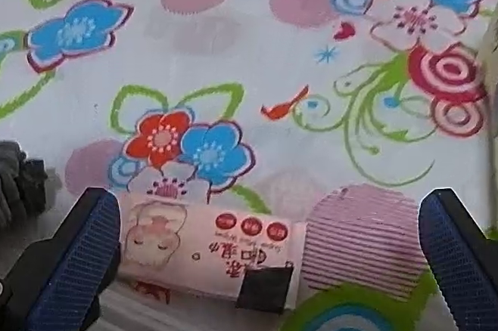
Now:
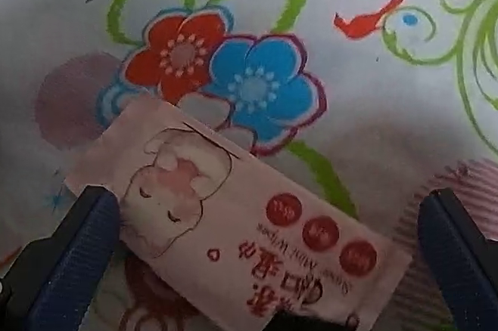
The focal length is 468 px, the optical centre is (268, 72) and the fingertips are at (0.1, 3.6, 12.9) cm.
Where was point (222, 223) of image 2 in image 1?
[192, 239]
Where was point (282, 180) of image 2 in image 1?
[222, 209]
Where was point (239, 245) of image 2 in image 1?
[209, 246]
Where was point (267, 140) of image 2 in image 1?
[218, 185]
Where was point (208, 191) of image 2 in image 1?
[177, 227]
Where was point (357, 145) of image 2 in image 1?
[276, 182]
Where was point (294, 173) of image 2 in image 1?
[232, 203]
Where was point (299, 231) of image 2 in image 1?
[239, 228]
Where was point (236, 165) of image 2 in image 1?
[189, 211]
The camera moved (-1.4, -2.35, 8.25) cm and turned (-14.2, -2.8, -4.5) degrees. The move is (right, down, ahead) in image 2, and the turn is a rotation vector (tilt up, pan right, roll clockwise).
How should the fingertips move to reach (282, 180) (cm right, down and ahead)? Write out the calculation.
In image 1: (222, 209)
Lens distortion: small
With the camera's turn undone = (222, 209) rotated by (14.2, 2.8, 4.5) degrees = (241, 86)
Parallax in y = 86 - 180 = -94 px
Pixels from centre = 86 - 72 = 14 px
Depth = (focal length * move down - pixels from centre * move ahead) / parallax = (468 * (-2.35) - 14 * 8.25) / (-94) = (-1099.8 - 115.5) / (-94) = -1215.3 / (-94) = 12.9 cm
Right of the camera = (x - centre x) * depth / focal length = (282 - 268) * 12.9 / 468 = 0.4 cm
Down from the camera = (y - centre y) * depth / focal length = (180 - 72) * 12.9 / 468 = 3.0 cm
From the fingertips = (right, down, depth) - fingertips = (0.4, 3.0, 12.9) - (0.1, 3.6, 12.9) = (0.3, -0.6, 0.0) cm
Between the fingers? yes
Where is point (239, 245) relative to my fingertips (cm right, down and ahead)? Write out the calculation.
In image 1: (209, 246)
Lens distortion: significant, but it mostly cancels in the depth
With the camera's turn undone = (209, 246) rotated by (14.2, 2.8, 4.5) degrees = (227, 118)
Parallax in y = 118 - 245 = -127 px
Pixels from centre = 118 - 72 = 46 px
Depth = (focal length * move down - pixels from centre * move ahead) / parallax = (468 * (-2.35) - 46 * 8.25) / (-127) = (-1099.8 - 379.5) / (-127) = -1479.3 / (-127) = 11.6 cm
Right of the camera ≈ -0.8 cm
Down from the camera ≈ 4.5 cm
From the fingertips = (right, down, depth) - fingertips = (-0.8, 4.5, 11.6) - (0.1, 3.6, 12.9) = (-0.9, 0.9, -1.3) cm
Between the fingers? yes
